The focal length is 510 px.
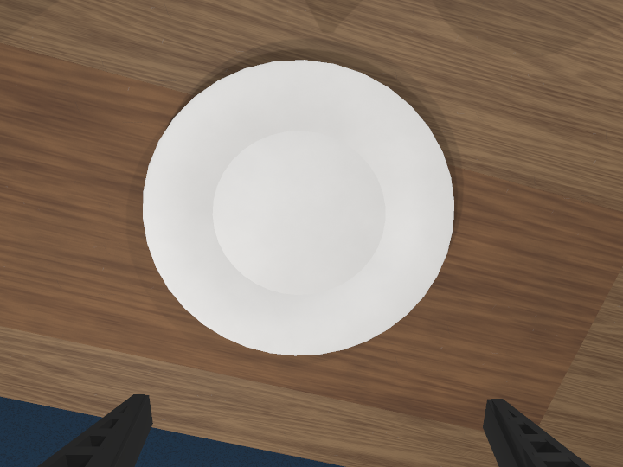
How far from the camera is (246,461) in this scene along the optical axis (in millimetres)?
827

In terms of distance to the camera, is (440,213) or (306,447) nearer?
(440,213)

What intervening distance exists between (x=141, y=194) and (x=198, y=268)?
75 millimetres

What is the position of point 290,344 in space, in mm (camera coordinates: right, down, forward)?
(-18, 96, 439)

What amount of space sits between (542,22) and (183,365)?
1.324ft

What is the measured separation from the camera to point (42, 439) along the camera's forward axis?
0.762m

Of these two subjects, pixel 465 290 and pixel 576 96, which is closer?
pixel 576 96

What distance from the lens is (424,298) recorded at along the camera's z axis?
44.3cm

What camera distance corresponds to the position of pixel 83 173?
0.401m

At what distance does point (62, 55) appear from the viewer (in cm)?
37.1

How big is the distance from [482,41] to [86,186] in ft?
1.054

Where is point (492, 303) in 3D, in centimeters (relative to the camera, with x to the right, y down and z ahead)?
(15.8, 6.1, 44.5)

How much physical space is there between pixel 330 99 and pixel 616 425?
0.418 metres

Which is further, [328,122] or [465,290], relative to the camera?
[465,290]

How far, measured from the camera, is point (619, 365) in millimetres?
469

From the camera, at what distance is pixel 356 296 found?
43.2cm

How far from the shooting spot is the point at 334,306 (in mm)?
435

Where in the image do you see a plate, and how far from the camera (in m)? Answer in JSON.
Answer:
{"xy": [298, 207], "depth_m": 0.409}
